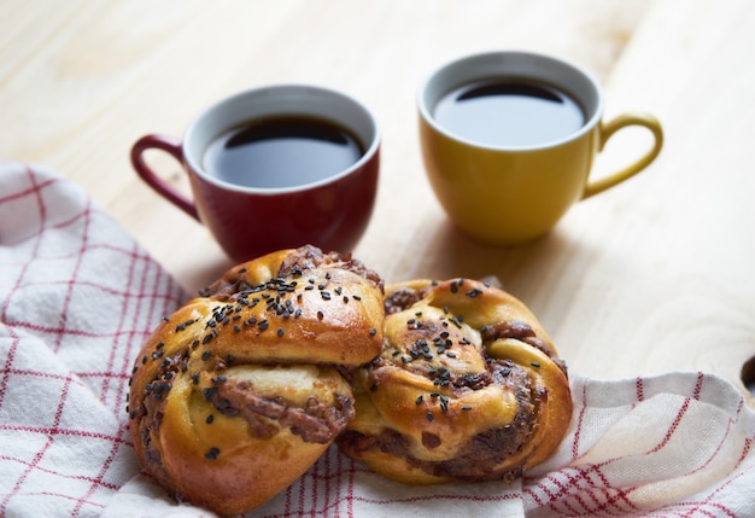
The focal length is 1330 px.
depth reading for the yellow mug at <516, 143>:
0.573 m
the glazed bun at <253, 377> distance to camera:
0.465 m
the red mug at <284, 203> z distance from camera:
0.544 m
